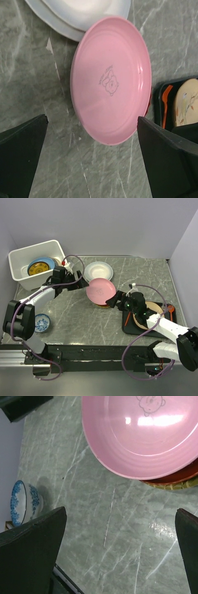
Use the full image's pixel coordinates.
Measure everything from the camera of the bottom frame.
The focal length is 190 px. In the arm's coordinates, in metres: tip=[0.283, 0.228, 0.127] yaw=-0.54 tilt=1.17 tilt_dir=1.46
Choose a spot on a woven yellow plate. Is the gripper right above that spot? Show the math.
Woven yellow plate: pixel (195, 484)
Going straight down, the gripper lands at: (190, 512)
Gap right in the image ≈ 0.019 m
Gap up in the image ≈ 0.030 m
Image right, in the arm's axes = (cos(yaw), sin(yaw)) = (cos(-0.54), sin(-0.54)) = (0.858, -0.514)
Image up, in the arm's axes = (-sin(yaw), cos(yaw)) = (0.514, 0.858)
Move = gap right × image right + gap up × image up = 0.019 × (0.858, -0.514) + 0.030 × (0.514, 0.858) = (0.032, 0.016) m
Target = tip + move = (0.283, 0.228) + (0.032, 0.016) = (0.315, 0.244) m
Distance to move = √(0.032² + 0.016²) = 0.036 m
Lined up (within 0.02 m)? 0.036 ≥ 0.02, so no
